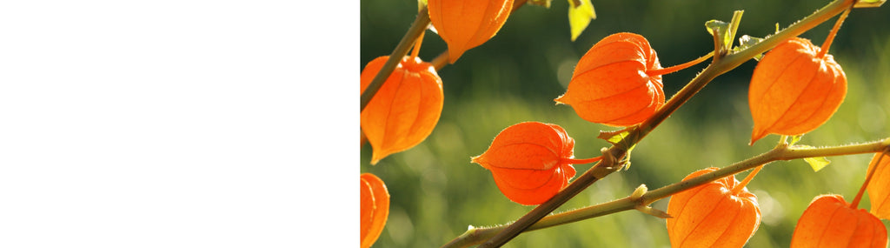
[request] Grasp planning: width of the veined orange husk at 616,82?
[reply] Around 4.1 cm.
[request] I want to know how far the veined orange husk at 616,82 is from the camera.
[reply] Around 56.4 cm.
